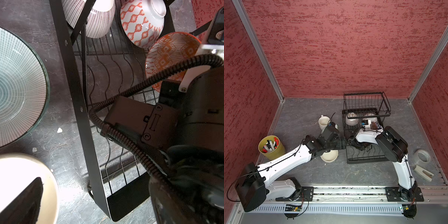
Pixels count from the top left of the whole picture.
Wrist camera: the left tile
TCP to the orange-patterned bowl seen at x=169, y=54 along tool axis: 23.3 cm.
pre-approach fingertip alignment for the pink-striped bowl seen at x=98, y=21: Right: 0.8 cm, then up: 12.3 cm.
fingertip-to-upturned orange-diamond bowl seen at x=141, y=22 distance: 29.2 cm.
